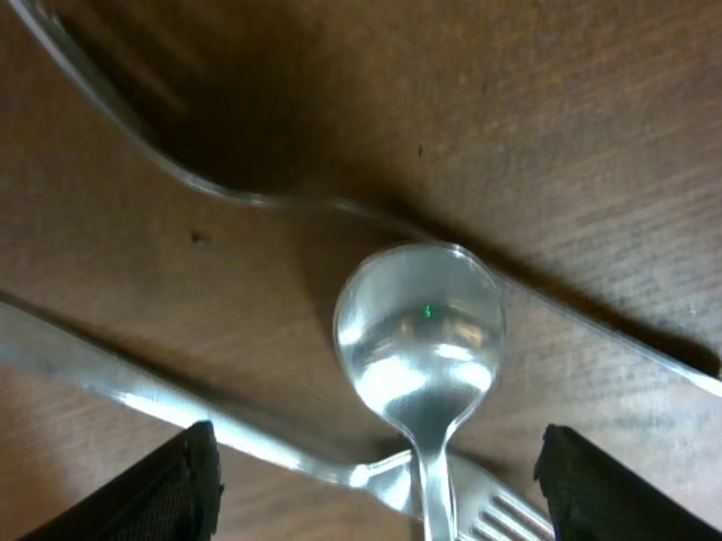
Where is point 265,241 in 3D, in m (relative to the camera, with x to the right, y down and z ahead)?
(-0.024, -0.007, 0.123)

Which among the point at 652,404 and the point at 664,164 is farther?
the point at 652,404

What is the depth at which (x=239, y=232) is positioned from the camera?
0.401 feet

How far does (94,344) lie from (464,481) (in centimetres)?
11.2

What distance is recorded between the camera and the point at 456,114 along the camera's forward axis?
0.111 meters

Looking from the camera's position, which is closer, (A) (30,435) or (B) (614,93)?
(B) (614,93)

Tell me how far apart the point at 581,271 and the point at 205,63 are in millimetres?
103

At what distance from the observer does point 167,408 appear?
5.54 inches

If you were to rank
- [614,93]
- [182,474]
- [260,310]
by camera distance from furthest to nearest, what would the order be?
[260,310], [614,93], [182,474]

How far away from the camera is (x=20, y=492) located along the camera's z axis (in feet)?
0.503

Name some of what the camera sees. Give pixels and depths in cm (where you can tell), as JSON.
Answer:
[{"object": "spoon", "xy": [420, 334]}, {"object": "fork", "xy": [503, 513], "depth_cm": 14.8}]

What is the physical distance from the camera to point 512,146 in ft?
0.369

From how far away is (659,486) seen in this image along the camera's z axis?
5.63 inches

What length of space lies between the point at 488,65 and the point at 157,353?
11.2 cm

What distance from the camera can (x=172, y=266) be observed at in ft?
0.414

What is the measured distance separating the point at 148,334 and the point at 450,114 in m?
0.097

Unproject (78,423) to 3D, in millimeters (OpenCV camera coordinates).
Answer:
(-82, 44, 144)

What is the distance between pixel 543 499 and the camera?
14.6 centimetres
